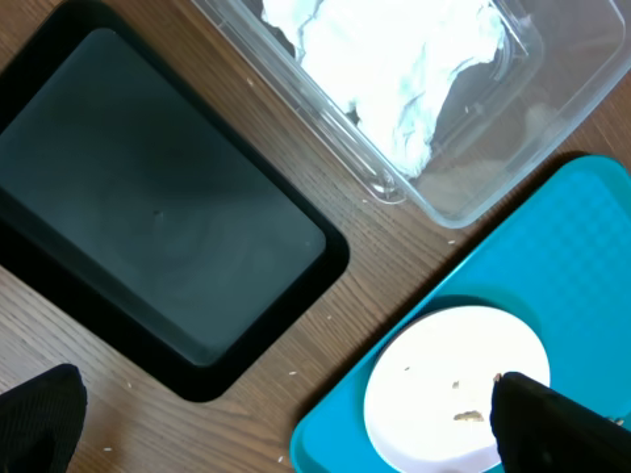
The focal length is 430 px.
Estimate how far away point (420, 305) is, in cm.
39.1
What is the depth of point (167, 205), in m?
0.346
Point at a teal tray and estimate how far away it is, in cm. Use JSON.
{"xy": [583, 267], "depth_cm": 41.5}
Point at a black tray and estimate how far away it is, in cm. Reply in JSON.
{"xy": [92, 176], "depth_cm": 33.3}
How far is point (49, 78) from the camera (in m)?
0.311
